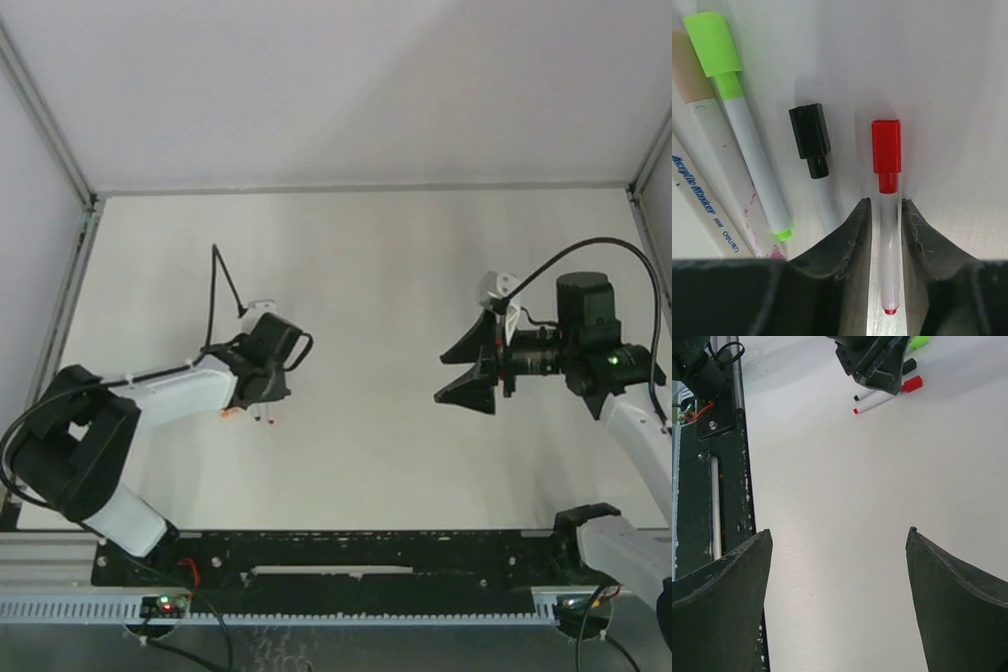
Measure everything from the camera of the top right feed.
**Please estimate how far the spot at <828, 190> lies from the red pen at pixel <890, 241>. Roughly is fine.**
4 cm

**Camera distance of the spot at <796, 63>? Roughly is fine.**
14 cm

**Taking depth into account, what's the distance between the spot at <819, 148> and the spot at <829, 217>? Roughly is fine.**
4 cm

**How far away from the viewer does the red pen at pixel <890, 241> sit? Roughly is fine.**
16 cm

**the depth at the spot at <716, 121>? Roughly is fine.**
15 cm

